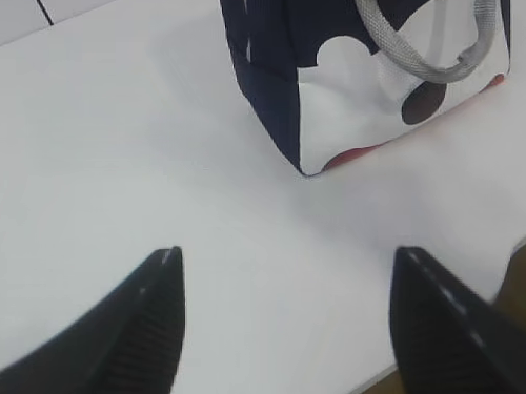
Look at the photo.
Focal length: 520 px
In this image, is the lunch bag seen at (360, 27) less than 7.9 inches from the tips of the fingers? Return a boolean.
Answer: False
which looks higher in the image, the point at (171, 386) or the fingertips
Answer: The fingertips
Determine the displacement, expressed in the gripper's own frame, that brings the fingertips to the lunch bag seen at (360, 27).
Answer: Right: 2.0 inches; up: 0.9 inches; forward: 9.8 inches
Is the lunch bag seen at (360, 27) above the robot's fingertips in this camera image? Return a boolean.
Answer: True
